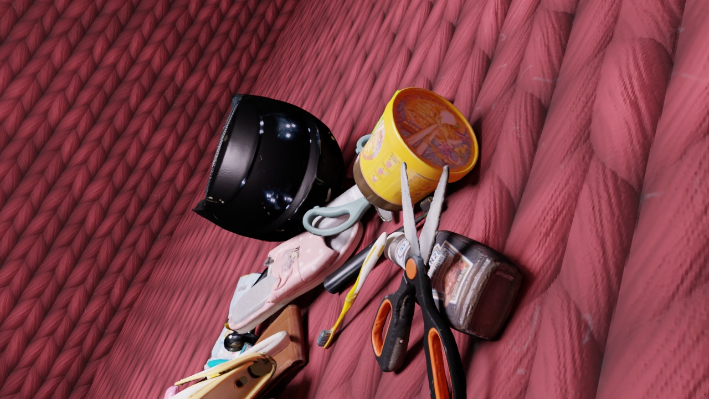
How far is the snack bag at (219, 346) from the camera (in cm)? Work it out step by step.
Opposite edges: (258, 272), (221, 363)
Real size parallel to the image plane ≈ 17.9 cm
Size in the image = √((258 − 221)² + (363 − 272)²) = 98 px
Focal length ≈ 510 px
Depth = focal length × real size / size in the image = 510 × 17.9 / 98 = 93.2 cm
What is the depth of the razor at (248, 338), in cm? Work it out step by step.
Opposite edges: (249, 273), (238, 352)
Real size parallel to the image plane ≈ 13.7 cm
Size in the image = √((249 − 238)² + (352 − 273)²) = 80 px
Depth = focal length × real size / size in the image = 510 × 13.7 / 80 = 87.3 cm
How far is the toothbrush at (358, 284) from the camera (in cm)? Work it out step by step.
Opposite edges: (385, 232), (320, 347)
Real size parallel to the image plane ≈ 15.7 cm
Size in the image = √((385 − 320)² + (347 − 232)²) = 132 px
Depth = focal length × real size / size in the image = 510 × 15.7 / 132 = 60.7 cm
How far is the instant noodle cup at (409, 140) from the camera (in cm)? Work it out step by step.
Opposite edges: (446, 99), (383, 209)
Real size parallel to the image plane ≈ 15.0 cm
Size in the image = √((446 − 383)² + (209 − 99)²) = 127 px
Depth = focal length × real size / size in the image = 510 × 15.0 / 127 = 60.2 cm
